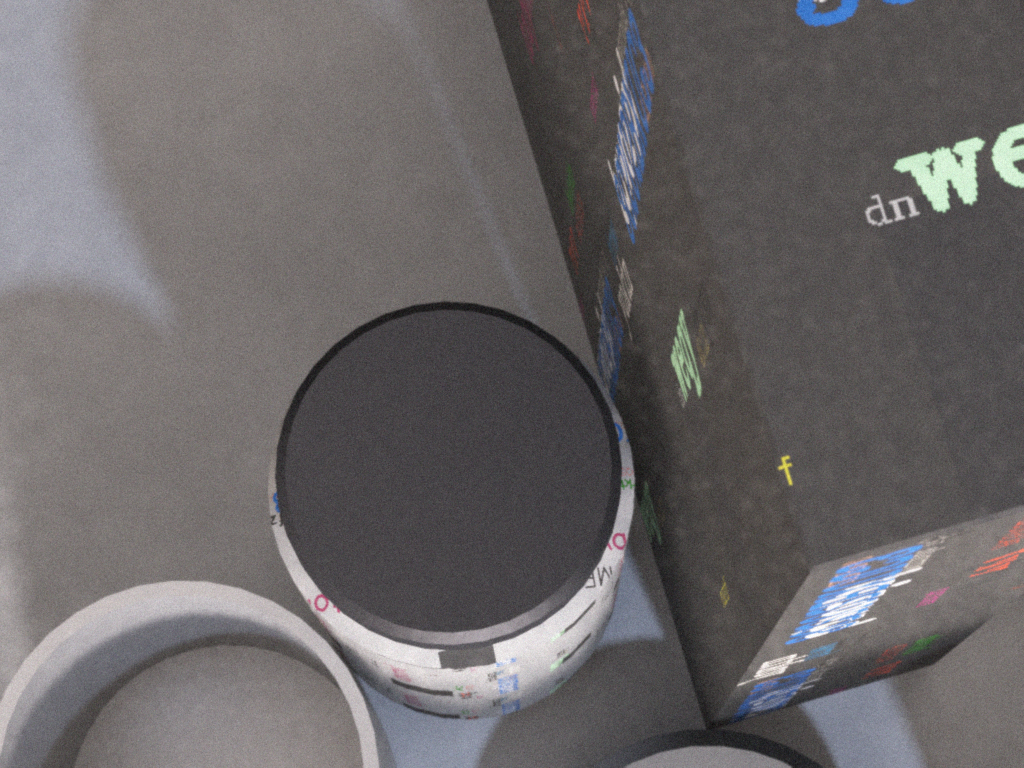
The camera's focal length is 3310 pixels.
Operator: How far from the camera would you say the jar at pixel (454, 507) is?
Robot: About 61 centimetres.
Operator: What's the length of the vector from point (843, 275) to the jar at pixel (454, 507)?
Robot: About 16 centimetres.
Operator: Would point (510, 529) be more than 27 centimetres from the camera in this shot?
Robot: Yes.
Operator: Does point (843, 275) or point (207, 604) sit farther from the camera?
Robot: Point (207, 604).
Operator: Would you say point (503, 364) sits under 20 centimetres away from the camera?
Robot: No.
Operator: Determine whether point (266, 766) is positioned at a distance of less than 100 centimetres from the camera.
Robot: Yes.
